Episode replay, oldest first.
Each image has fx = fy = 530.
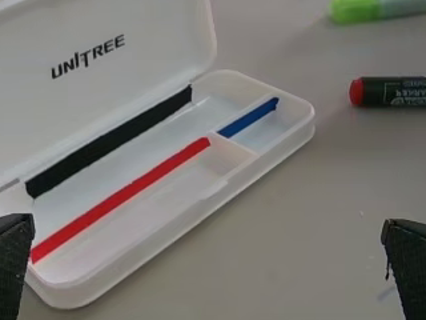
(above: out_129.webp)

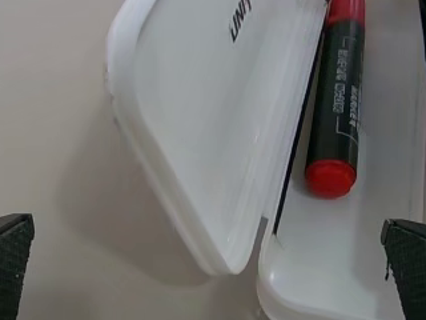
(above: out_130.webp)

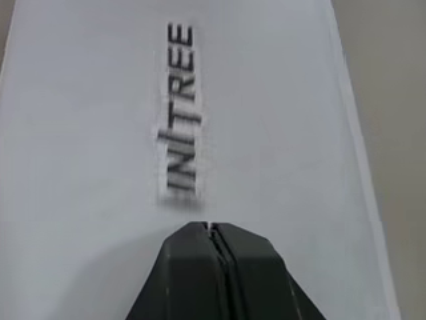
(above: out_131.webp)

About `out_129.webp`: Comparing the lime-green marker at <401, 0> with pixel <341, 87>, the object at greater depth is the lime-green marker at <401, 0>.
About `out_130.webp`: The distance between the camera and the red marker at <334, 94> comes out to 19 centimetres.
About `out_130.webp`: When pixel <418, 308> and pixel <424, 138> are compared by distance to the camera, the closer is pixel <418, 308>.
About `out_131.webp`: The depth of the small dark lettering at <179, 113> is 11 centimetres.
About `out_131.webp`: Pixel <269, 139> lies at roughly 11 centimetres from the camera.
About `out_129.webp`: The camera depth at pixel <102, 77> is 27 centimetres.
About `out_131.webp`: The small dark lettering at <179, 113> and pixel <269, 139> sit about 2 centimetres from each other.
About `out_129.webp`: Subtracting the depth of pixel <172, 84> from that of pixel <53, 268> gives -7 centimetres.
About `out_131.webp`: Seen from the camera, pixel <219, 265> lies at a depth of 7 centimetres.
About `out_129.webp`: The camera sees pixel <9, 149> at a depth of 24 centimetres.
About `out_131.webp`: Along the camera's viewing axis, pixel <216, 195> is 10 centimetres out.
